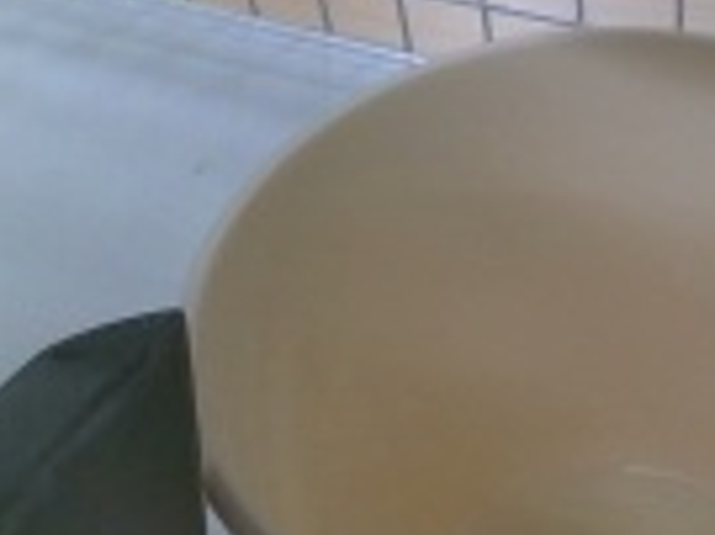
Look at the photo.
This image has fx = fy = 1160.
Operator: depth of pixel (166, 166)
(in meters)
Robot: Depth: 0.291 meters.
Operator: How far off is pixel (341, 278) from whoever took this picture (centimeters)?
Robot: Maybe 14.8 centimeters.
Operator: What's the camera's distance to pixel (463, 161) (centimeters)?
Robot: Around 15.0 centimeters.
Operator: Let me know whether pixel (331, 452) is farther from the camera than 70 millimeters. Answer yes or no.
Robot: Yes
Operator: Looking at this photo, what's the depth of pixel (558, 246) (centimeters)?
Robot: That's 15.7 centimeters.
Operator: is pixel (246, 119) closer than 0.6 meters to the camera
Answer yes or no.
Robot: Yes
